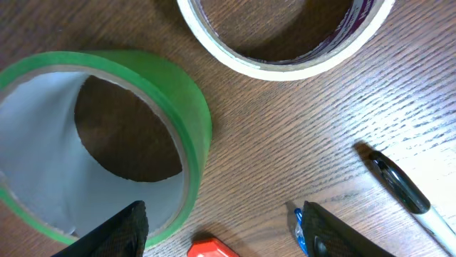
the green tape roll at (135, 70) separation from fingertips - 0.065 m
